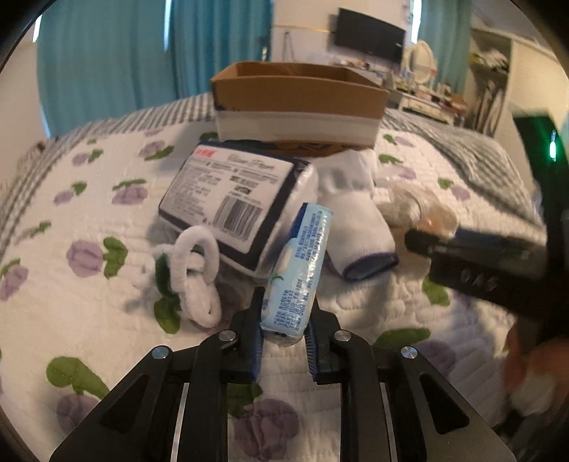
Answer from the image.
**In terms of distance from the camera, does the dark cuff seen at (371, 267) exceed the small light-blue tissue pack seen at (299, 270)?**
Yes.

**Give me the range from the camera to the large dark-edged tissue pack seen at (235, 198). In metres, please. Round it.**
Roughly 0.14 metres.

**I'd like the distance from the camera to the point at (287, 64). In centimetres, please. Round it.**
Roughly 31 centimetres.

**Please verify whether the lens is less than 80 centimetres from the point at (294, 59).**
No.

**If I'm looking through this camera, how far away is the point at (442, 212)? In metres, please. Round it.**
Roughly 0.15 metres.

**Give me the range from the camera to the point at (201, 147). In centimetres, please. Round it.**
Roughly 17 centimetres.

